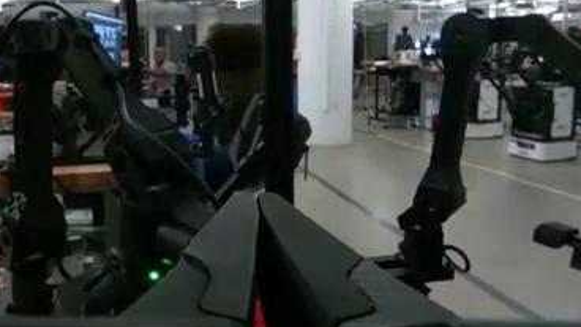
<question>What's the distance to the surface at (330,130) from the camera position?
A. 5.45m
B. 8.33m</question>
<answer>A</answer>
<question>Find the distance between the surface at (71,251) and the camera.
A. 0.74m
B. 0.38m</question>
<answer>A</answer>
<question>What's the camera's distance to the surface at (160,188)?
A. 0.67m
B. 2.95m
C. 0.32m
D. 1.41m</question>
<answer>A</answer>
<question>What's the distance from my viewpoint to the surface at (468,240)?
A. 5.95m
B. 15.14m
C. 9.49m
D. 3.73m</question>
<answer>D</answer>
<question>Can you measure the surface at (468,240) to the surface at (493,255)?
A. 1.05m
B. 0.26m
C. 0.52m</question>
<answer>B</answer>
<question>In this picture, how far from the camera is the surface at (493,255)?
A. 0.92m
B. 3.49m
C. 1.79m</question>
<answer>B</answer>
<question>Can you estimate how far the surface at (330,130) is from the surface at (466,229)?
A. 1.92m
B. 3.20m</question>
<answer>A</answer>
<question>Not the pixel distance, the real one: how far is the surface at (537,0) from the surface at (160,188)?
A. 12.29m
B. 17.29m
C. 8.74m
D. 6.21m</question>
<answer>D</answer>
